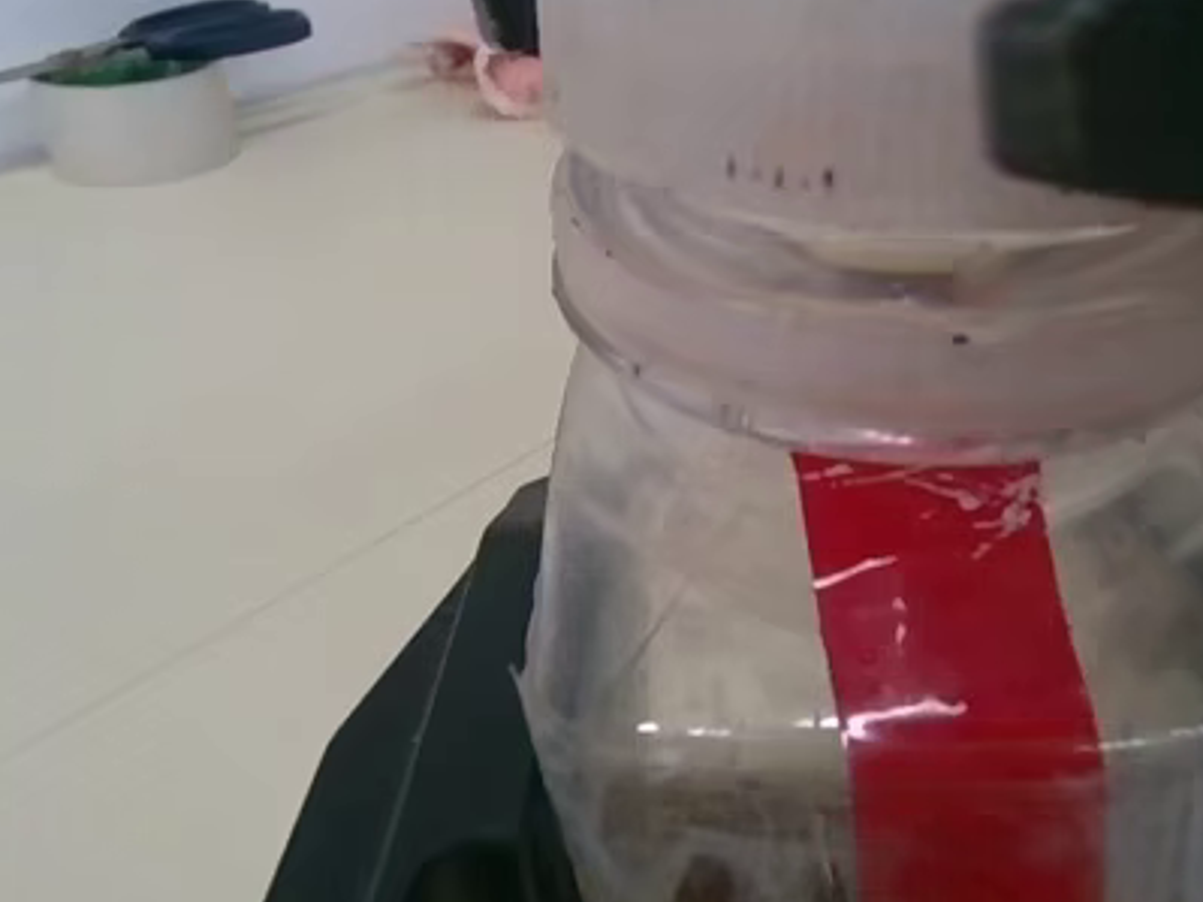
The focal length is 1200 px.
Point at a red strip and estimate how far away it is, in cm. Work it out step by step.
Location: (945, 622)
Opposite edges: (852, 790), (1097, 759)
Size in pixels = √((1097 - 852)² + (790 - 759)²) = 247 px
Physical size ≈ 1.2 cm
Distance from the camera = focal length · physical size / size in pixels = 1200 · 1.2 / 247 = 5.8 cm
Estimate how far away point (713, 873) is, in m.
0.059
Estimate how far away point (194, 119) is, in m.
0.552
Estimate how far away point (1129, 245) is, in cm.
5.6
